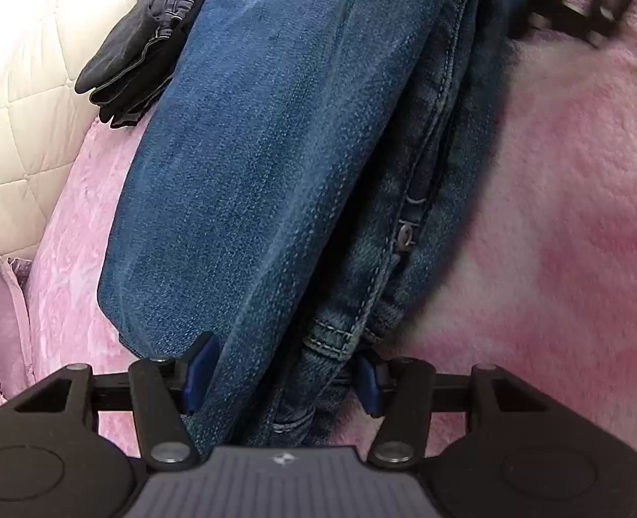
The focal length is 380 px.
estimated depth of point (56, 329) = 46.3 centimeters
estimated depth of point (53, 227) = 65.0 centimeters
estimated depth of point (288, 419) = 12.2 centimeters
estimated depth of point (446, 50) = 10.9 centimeters
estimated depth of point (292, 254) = 11.0 centimeters
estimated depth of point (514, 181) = 12.0 centimeters
